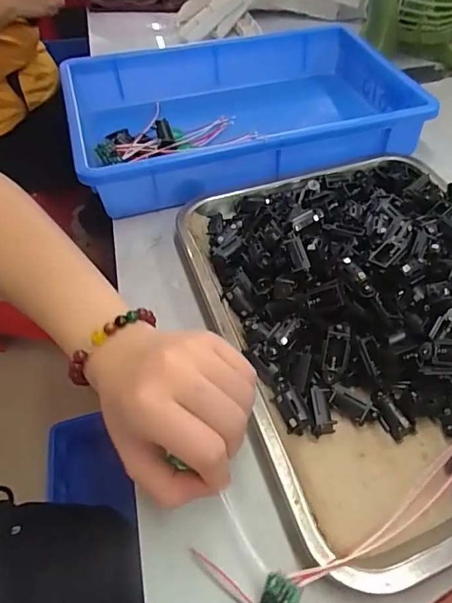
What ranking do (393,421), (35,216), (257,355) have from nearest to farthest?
(393,421) < (257,355) < (35,216)

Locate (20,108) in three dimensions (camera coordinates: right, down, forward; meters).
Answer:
(-0.354, -0.343, 0.876)

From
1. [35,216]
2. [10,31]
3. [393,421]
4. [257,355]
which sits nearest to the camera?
[393,421]

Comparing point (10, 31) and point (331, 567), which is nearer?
point (331, 567)

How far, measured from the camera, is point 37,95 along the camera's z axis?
0.914m

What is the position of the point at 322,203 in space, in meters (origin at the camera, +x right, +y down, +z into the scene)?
(0.085, -0.084, 0.385)

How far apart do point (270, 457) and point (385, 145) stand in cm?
34.9

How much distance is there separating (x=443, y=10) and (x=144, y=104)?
1.303 feet

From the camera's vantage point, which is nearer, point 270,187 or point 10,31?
point 270,187

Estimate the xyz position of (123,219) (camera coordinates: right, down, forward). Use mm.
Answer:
(-94, -79, 461)

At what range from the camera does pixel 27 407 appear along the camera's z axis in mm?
1339

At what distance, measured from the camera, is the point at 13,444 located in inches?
51.99

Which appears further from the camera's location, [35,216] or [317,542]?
[35,216]

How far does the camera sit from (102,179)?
417 millimetres

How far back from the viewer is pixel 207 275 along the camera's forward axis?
1.240ft

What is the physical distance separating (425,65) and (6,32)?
679 millimetres

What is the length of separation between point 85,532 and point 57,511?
0.126 ft

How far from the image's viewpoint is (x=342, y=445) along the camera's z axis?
11.53 inches

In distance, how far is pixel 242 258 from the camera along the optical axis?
1.234 ft

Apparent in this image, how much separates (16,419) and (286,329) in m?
1.212

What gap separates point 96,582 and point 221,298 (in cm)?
28.8

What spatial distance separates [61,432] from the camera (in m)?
0.892

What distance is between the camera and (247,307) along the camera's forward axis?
0.351m
